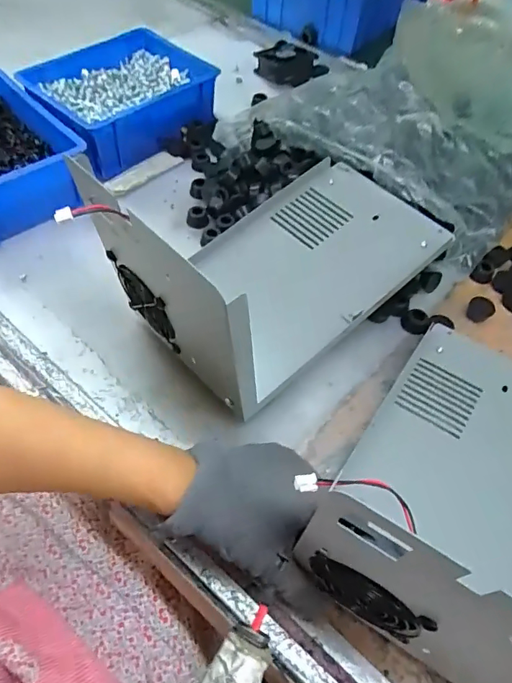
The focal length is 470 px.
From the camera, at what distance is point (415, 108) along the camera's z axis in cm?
55.1

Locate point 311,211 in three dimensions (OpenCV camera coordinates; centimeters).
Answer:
(5.5, -12.4, 49.7)

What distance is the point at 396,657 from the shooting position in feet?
0.952

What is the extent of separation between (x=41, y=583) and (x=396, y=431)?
322 millimetres

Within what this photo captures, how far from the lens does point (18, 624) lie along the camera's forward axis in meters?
0.337

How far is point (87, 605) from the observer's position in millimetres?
361

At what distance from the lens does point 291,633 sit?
28.9cm

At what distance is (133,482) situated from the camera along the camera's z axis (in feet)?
0.910

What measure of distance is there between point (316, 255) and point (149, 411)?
21.6 cm

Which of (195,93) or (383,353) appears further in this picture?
(195,93)

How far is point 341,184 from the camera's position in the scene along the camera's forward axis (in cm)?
51.5

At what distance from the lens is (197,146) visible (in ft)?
1.992

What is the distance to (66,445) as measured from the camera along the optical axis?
0.897 ft

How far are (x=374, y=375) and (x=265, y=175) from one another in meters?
0.261

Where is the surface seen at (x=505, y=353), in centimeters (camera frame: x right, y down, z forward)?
(23.4, 1.5, 45.0)

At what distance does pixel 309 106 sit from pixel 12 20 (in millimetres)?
922

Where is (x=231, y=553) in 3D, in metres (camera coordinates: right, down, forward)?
(-0.015, 0.128, 0.267)

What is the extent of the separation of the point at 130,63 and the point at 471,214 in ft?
1.538

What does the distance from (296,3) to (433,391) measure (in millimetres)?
693

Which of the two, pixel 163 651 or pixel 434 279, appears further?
pixel 434 279

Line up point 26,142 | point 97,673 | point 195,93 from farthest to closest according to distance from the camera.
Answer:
point 195,93 > point 26,142 > point 97,673

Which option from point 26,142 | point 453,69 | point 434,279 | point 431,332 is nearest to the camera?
point 431,332

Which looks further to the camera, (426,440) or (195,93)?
(195,93)
